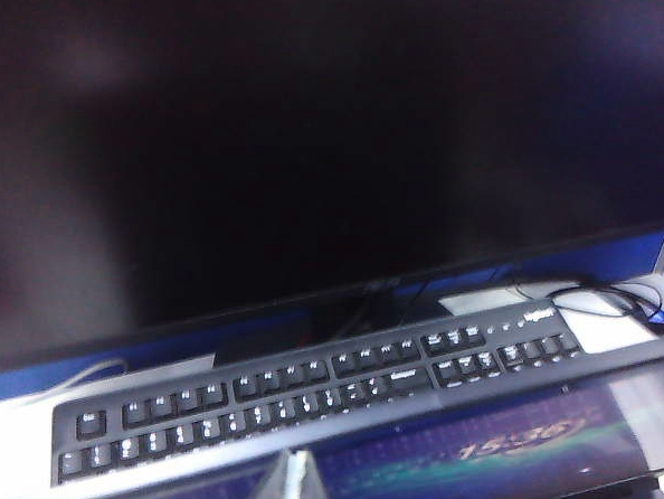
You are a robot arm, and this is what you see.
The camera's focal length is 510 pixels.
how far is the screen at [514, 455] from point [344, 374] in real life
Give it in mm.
142

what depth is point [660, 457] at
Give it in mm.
394

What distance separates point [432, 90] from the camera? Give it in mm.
305

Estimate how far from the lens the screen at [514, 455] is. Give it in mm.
380

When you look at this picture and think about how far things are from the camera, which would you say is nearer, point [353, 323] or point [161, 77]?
point [161, 77]

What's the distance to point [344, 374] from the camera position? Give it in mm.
413

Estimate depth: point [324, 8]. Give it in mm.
261

